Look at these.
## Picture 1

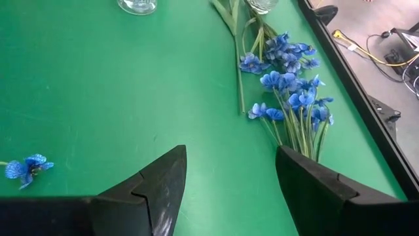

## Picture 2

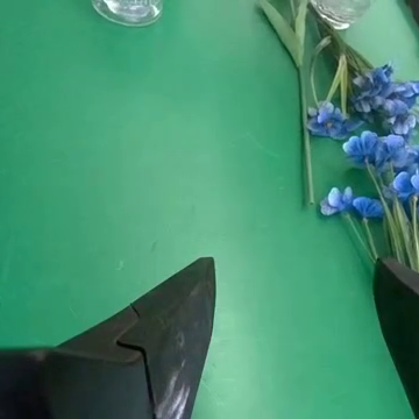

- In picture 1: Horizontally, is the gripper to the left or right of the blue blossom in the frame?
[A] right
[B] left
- [A]
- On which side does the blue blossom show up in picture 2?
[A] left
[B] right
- [B]
